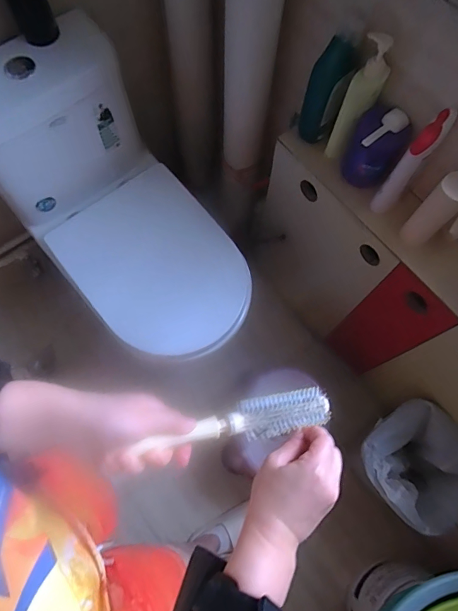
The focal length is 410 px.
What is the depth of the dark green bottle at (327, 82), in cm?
75.3
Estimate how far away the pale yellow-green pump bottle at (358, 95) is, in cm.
72.1
